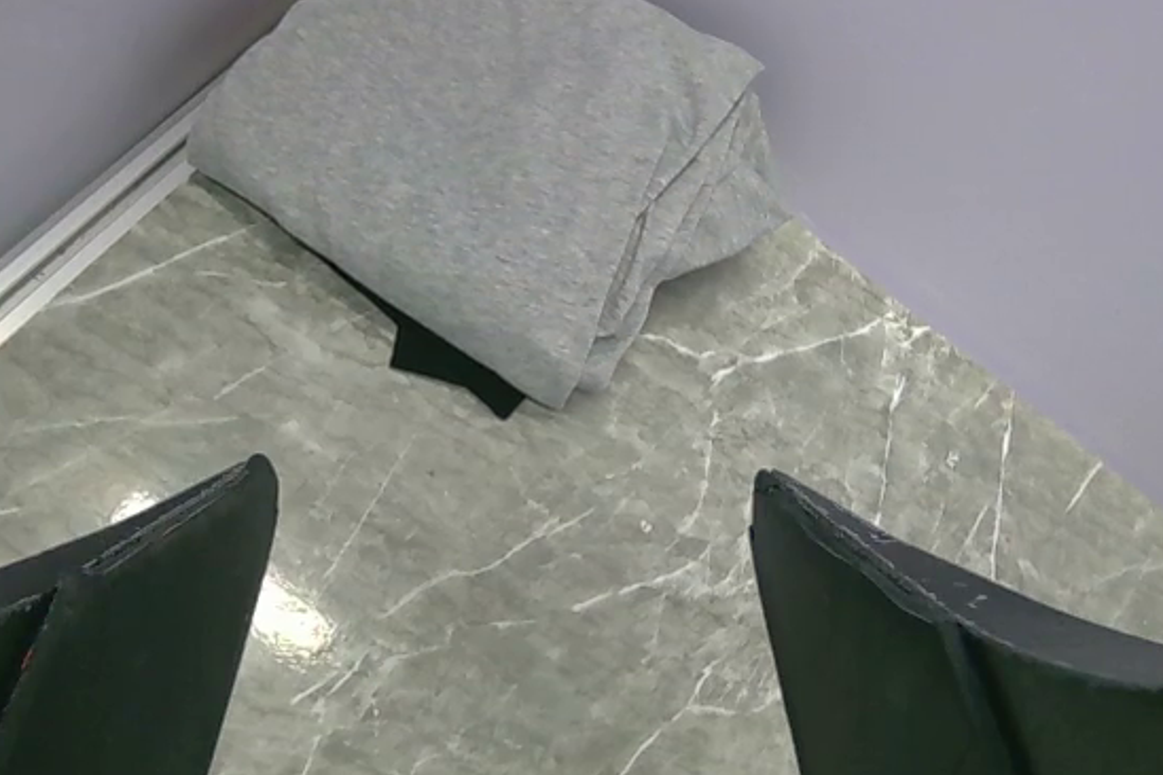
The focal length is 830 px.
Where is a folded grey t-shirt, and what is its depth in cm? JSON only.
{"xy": [486, 128], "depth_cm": 44.9}
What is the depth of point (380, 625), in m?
0.409
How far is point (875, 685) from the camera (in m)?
0.093
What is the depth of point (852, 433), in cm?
56.0
